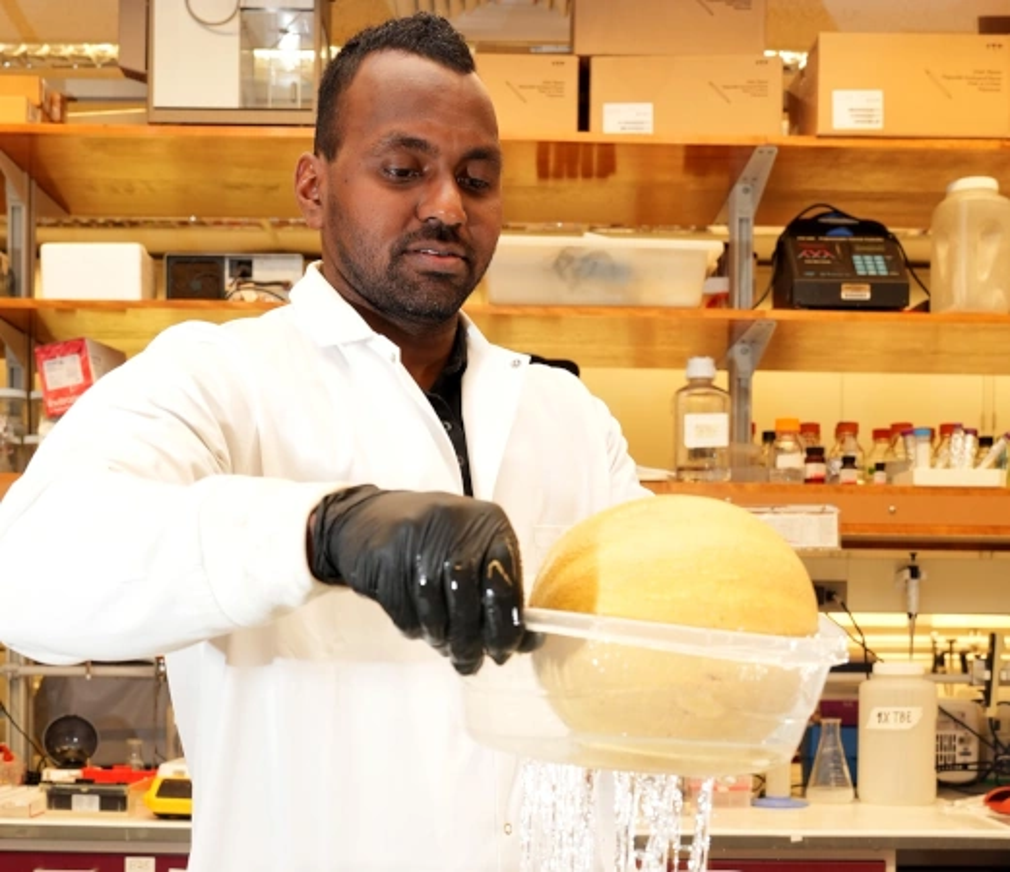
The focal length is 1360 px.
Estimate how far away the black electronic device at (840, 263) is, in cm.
309.2
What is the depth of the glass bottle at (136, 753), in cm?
322.0
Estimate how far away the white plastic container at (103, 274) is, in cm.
306.1
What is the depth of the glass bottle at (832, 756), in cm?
299.6
